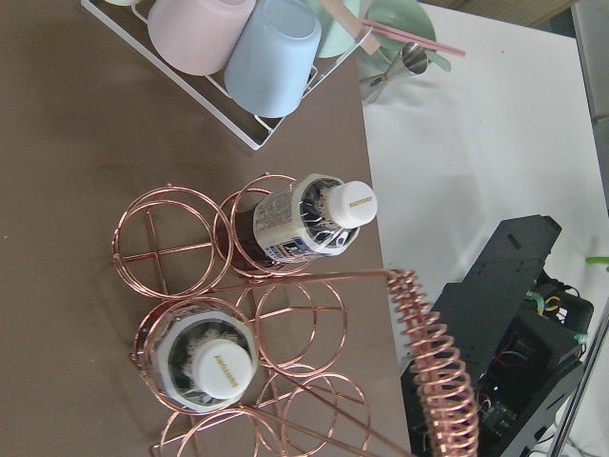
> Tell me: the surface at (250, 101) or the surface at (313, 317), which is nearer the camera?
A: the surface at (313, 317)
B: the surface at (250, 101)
B
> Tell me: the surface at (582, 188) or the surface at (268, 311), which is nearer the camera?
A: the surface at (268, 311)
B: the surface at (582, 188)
A
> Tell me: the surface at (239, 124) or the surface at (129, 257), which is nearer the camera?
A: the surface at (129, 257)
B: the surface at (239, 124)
A
